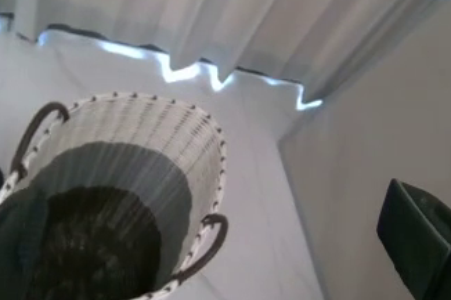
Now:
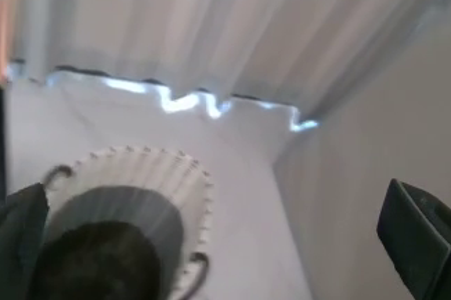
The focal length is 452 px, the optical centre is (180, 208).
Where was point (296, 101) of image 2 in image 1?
[304, 79]
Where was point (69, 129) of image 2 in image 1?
[61, 92]
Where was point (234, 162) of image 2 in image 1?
[238, 138]
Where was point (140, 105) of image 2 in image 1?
[138, 72]
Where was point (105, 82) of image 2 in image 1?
[101, 45]
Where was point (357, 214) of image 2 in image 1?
[374, 193]
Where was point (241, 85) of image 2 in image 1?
[246, 57]
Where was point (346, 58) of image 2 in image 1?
[359, 33]
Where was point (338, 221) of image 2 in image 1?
[351, 201]
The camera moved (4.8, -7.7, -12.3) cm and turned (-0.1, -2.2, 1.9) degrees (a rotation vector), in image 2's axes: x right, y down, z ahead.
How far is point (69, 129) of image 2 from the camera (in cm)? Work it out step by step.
Match in image 1: (61, 92)
Lens distortion: small
Without the rotation = (61, 92) rotated by (0.1, 2.2, -1.9) degrees = (76, 96)
Disparity in y = 96 − 129 = -33 px
Pixels from centre = 96 − 208 = -112 px
Depth = (focal length × move down − pixels from centre × move ahead) / disparity = (452 × (-7.7) − (-112) × (-12.3)) / (-33) = (-3480.4 − 1377.6) / (-33) = -4858 / (-33) = 147.2 cm
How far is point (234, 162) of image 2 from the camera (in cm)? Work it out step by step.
Match in image 1: (238, 138)
Lens distortion: small
Without the rotation = (238, 138) rotated by (0.1, 2.2, -1.9) degrees = (253, 135)
Disparity in y = 135 − 162 = -27 px
Pixels from centre = 135 − 208 = -73 px
Depth = (focal length × move down − pixels from centre × move ahead) / disparity = (452 × (-7.7) − (-73) × (-12.3)) / (-27) = (-3480.4 − 897.9) / (-27) = -4378.3 / (-27) = 162.2 cm
